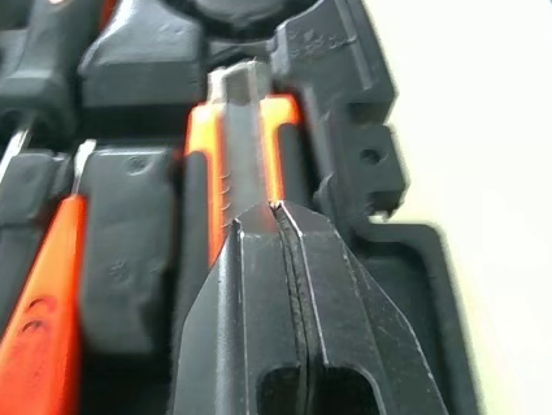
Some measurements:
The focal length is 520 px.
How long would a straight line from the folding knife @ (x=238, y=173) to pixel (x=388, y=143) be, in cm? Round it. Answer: 4
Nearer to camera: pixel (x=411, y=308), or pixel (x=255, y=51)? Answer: pixel (x=411, y=308)
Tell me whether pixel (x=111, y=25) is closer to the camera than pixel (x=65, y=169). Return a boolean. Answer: False
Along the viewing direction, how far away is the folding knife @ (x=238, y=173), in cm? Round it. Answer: 14
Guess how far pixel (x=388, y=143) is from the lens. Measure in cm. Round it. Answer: 12
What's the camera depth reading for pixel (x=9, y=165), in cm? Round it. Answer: 12
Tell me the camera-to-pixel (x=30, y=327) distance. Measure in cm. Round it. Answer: 10
